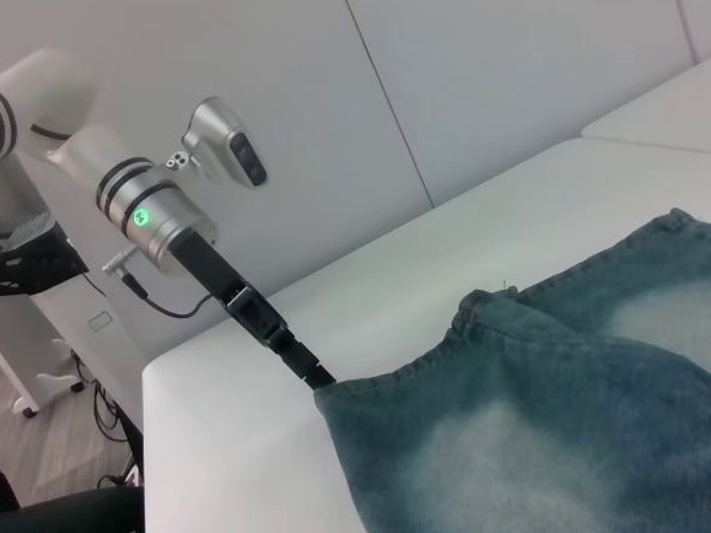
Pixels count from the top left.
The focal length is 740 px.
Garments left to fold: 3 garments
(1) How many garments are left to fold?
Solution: 3 garments
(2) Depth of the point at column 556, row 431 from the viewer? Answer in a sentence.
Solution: The point at column 556, row 431 appears at a camera distance of 43 cm.
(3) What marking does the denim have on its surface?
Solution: Pale faded patches
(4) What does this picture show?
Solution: A robot arm with a black gripper is at the edge of a piece of blue denim lying on a white surface.
